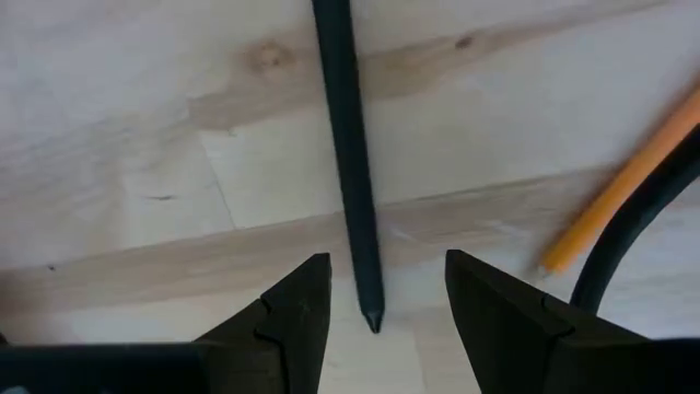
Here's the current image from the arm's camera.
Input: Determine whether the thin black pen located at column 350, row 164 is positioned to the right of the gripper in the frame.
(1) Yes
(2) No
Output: 2
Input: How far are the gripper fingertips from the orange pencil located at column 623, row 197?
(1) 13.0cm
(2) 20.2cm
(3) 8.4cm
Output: 3
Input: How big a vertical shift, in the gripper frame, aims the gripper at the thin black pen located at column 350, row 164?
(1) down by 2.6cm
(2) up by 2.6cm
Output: 2
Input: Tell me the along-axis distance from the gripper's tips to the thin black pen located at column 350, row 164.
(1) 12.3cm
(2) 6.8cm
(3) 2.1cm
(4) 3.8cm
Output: 3
